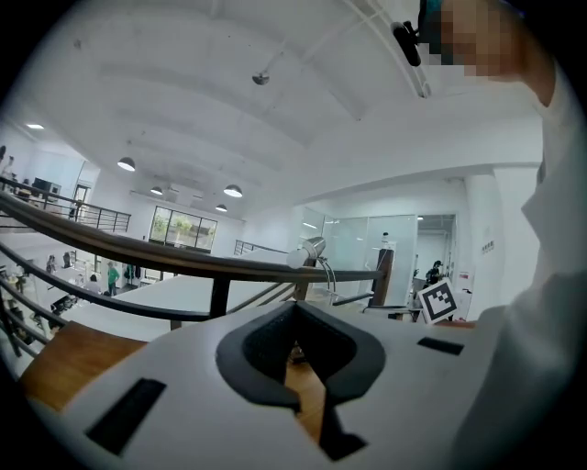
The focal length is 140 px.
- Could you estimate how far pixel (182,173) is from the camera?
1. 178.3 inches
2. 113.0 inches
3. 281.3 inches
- 1
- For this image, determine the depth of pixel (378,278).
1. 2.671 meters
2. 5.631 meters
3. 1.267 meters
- 3
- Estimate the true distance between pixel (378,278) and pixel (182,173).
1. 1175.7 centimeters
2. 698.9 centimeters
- 2
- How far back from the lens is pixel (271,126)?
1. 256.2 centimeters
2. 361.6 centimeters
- 1
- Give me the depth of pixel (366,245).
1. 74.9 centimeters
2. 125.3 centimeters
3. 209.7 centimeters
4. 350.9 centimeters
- 4
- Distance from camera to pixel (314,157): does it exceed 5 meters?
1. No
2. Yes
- 1
